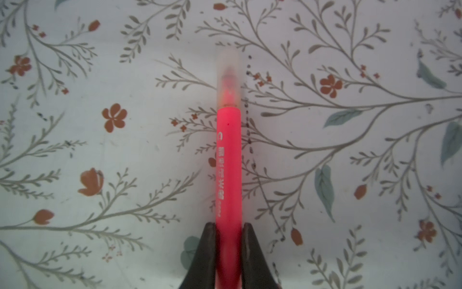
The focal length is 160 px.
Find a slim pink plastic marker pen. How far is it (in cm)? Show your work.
Location: (228, 197)
Edge pixels: (216, 169), (241, 169)
Apparent size = 241 - 216 = 25 px
True size ≈ 1.4 cm
Depth = focal length · true size / apparent size = 160 · 1.4 / 25 = 9.0 cm
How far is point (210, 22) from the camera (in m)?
0.11
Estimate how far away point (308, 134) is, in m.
0.11
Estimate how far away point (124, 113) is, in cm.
10.5
